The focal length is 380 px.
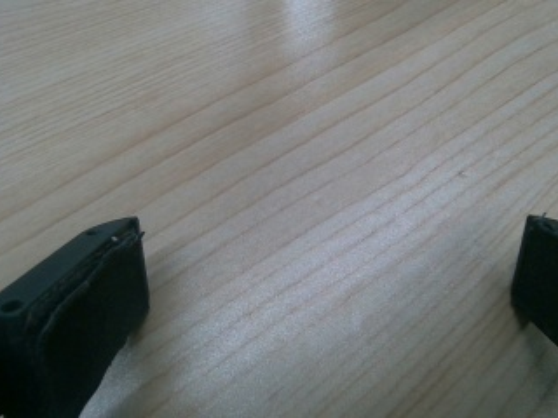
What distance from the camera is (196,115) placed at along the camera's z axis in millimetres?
122

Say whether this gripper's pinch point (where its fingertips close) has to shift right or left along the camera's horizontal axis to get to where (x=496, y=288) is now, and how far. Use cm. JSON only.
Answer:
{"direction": "right", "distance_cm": 4.2}

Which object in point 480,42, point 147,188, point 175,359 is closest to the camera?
point 175,359

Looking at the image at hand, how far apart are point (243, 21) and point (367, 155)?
0.07 meters

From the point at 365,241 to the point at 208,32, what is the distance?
0.319ft

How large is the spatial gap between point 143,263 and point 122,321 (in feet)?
0.04

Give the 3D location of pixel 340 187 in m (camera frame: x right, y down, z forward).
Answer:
(0.018, -0.006, 0.109)

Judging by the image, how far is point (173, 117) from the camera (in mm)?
122

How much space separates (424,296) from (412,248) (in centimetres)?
1.3

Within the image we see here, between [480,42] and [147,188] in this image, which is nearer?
[147,188]

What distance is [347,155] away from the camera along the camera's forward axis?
11.4cm

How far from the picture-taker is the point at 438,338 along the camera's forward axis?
89 millimetres

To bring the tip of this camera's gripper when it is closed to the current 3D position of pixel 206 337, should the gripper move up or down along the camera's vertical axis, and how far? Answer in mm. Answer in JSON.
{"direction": "down", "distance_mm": 23}

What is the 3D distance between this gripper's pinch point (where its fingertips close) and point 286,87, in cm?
5.1

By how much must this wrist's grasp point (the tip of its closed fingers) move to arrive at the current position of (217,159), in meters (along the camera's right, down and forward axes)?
(-0.031, -0.022, 0.001)

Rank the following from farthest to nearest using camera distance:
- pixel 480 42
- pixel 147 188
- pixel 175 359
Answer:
pixel 480 42
pixel 147 188
pixel 175 359

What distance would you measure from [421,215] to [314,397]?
0.181 ft

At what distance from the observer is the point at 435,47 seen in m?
0.13

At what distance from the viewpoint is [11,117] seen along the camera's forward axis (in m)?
0.12

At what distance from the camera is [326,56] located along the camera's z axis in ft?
0.43

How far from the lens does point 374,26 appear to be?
0.14 metres

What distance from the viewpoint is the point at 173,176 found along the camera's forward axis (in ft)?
0.37

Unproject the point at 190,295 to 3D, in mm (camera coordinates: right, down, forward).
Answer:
(-22, 22, 96)

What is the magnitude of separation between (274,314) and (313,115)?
0.06 meters

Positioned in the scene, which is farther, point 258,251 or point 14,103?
point 14,103

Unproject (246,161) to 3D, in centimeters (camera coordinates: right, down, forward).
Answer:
(-1.0, -1.4, 11.4)
